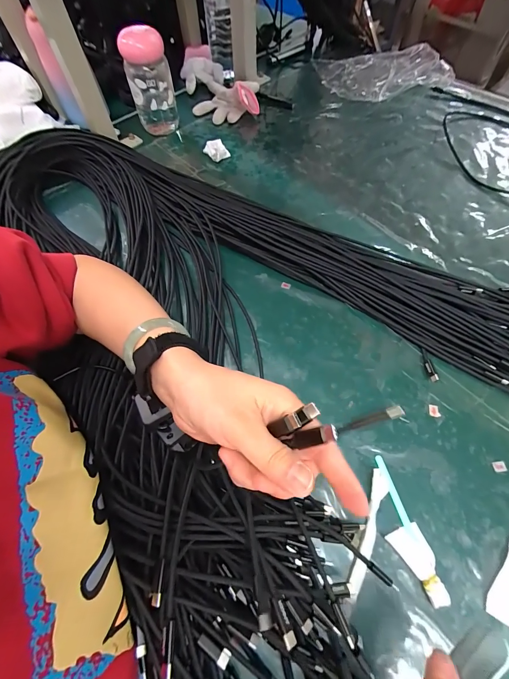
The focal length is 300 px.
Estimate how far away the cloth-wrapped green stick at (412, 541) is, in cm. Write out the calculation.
Edges: (375, 460), (450, 600)
Actual size: about 14.3 cm
Size in pixels = sqrt((450 - 375)^2 + (600 - 460)^2) = 159 px
Depth = focal length * actual size / size in pixels = 300 * 14.3 / 159 = 27.0 cm
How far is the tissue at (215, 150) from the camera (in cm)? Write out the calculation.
Edges: (207, 140), (222, 160)
Actual size: about 4.1 cm
Size in pixels = sqrt((222 - 207)^2 + (160 - 140)^2) = 25 px
Depth = focal length * actual size / size in pixels = 300 * 4.1 / 25 = 49.2 cm
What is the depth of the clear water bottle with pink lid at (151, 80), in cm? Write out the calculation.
Edges: (134, 25), (167, 135)
Actual size: about 18.5 cm
Size in pixels = sqrt((167 - 134)^2 + (135 - 25)^2) = 115 px
Depth = focal length * actual size / size in pixels = 300 * 18.5 / 115 = 48.3 cm
